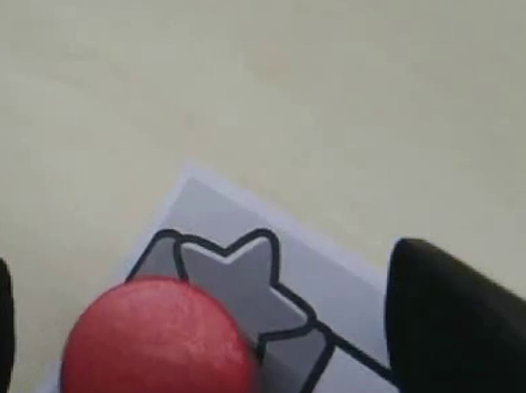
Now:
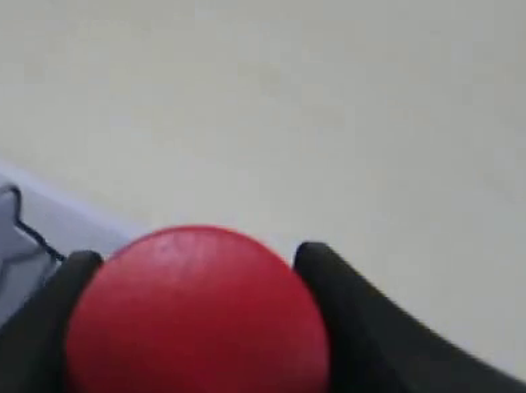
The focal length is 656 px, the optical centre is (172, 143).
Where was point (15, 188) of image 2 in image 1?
[269, 233]
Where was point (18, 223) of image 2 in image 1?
[277, 284]
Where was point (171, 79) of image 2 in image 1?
[481, 101]
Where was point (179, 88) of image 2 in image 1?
[494, 115]
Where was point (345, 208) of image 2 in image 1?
out of view
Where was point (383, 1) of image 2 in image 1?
out of view
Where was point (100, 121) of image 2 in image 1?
[382, 151]
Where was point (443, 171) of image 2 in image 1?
out of view
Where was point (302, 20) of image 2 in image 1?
out of view
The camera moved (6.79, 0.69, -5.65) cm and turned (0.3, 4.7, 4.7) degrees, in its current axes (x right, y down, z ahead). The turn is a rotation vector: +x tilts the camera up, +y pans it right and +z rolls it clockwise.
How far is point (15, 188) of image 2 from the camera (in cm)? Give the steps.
Match in image 1: (269, 233)
Lens distortion: small
Without the rotation = (269, 233) rotated by (-0.3, -4.7, -4.7) degrees = (222, 230)
Parallax in x = 222 − 15 = 207 px
Pixels from centre = 222 − 172 = 50 px
Depth = (focal length × move right − pixels from centre × move ahead) ÷ parallax = (656 × 6.79 − 50 × (-5.65)) ÷ 207 = (4454.24 − (-282.5)) ÷ 207 = 4736.74 ÷ 207 = 22.9 cm
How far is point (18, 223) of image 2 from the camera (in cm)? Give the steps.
Match in image 1: (277, 284)
Lens distortion: small
Without the rotation = (277, 284) rotated by (-0.3, -4.7, -4.7) degrees = (234, 279)
Parallax in x = 234 − 18 = 216 px
Pixels from centre = 234 − 172 = 62 px
Depth = (focal length × move right − pixels from centre × move ahead) ÷ parallax = (656 × 6.79 − 62 × (-5.65)) ÷ 216 = (4454.24 − (-350.3)) ÷ 216 = 4804.54 ÷ 216 = 22.2 cm
